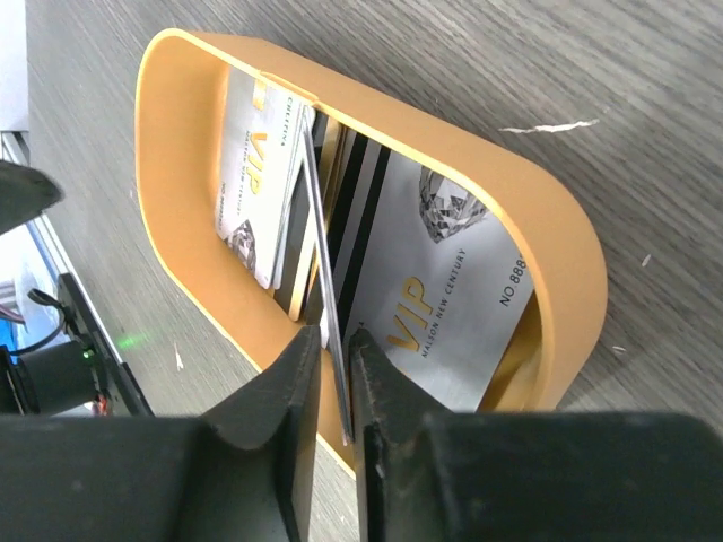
true distance point x=696, y=147 to point x=667, y=80 (centimetres) ... 1.6
depth at point x=696, y=147 (centimetres) ... 10.9
point x=638, y=209 depth value (centimetres) ... 11.9
point x=106, y=321 camera depth (centimetres) ... 44.3
Euclidean point x=638, y=209–point x=99, y=137 (centimetres) ... 35.6
point x=44, y=189 distance from lens (centimetres) ... 17.3
